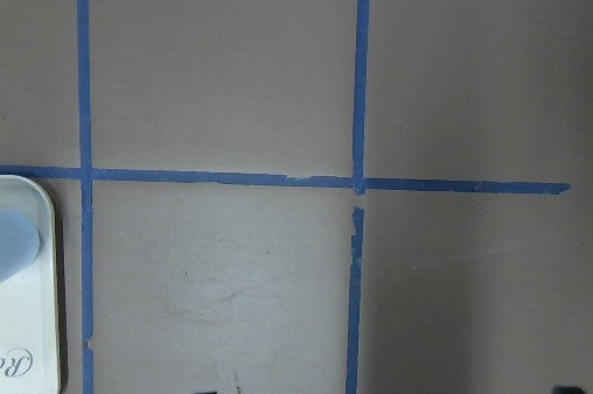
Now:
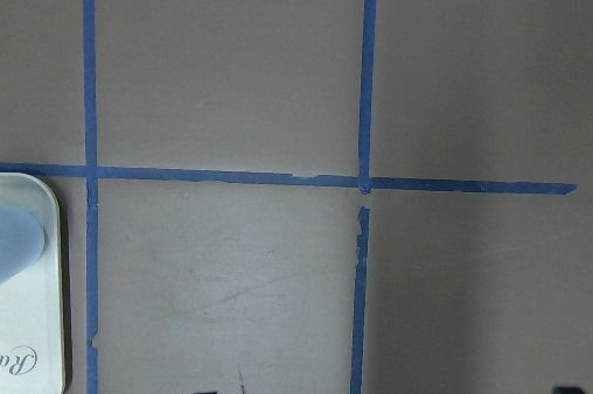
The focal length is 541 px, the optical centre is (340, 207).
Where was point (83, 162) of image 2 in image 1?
[77, 164]
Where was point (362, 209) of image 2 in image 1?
[356, 209]
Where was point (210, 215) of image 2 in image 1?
[205, 216]
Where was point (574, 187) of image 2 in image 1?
[568, 186]
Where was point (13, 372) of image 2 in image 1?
[8, 374]
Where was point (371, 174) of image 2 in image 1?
[365, 174]
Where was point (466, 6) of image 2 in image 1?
[459, 7]
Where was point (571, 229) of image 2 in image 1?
[565, 228]
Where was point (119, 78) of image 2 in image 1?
[113, 80]
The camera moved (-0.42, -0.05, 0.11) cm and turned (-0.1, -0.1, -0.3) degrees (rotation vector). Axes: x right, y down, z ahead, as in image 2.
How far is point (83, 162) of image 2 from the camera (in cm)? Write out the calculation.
Match in image 1: (77, 164)
Lens distortion: small
With the camera's turn undone = (77, 164) rotated by (0.1, 0.1, 0.3) degrees = (78, 162)
Shift in x = 78 - 83 = -5 px, too small to triangulate
Depth by eye ~ 47.6 cm
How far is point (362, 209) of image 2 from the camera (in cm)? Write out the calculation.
Match in image 1: (356, 209)
Lens distortion: small
With the camera's turn undone = (356, 209) rotated by (0.1, 0.1, 0.3) degrees = (357, 208)
Shift in x = 357 - 362 = -5 px, too small to triangulate
Depth by eye ~ 47.7 cm
